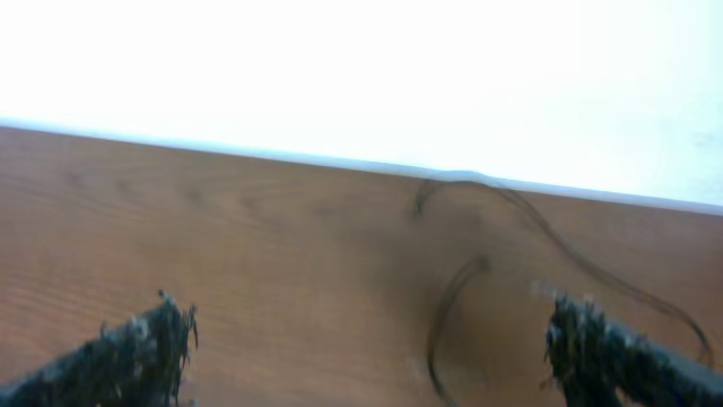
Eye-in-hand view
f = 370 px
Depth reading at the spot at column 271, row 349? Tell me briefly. That's 413 mm.
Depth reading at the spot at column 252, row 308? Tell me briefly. That's 445 mm.
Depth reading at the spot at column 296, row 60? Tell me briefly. That's 484 mm.
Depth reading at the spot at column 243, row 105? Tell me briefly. That's 548 mm.
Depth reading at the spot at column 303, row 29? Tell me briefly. That's 453 mm.
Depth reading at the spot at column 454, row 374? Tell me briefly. That's 402 mm.
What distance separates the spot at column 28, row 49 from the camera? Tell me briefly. It's roughly 531 mm from the lens.
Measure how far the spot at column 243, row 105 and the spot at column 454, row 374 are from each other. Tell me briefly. Somewhere around 459 mm.
